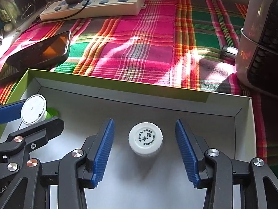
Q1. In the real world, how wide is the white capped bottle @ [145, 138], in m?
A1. Approximately 0.026 m.

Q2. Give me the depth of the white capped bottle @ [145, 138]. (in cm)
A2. Its depth is about 11.7 cm.

